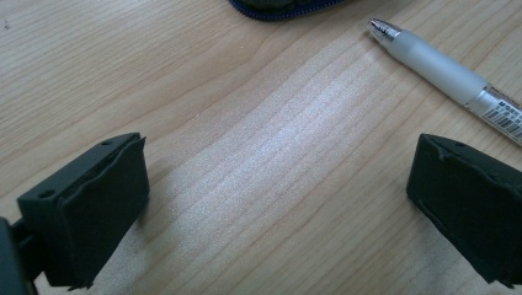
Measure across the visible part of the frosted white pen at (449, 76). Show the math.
True size: about 1.2 cm
Opposite edges: (441, 89), (458, 64)
Size in pixels = sqrt((458 - 441)^2 + (89 - 64)^2) = 30 px
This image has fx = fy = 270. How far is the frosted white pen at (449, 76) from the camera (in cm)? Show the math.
Depth = focal length * true size / size in pixels = 270 * 1.2 / 30 = 10.8 cm
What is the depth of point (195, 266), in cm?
8.8
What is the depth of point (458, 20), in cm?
13.1
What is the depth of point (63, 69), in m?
0.117
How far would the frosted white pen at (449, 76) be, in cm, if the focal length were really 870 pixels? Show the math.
Depth = focal length * true size / size in pixels = 870 * 1.2 / 30 = 34.8 cm
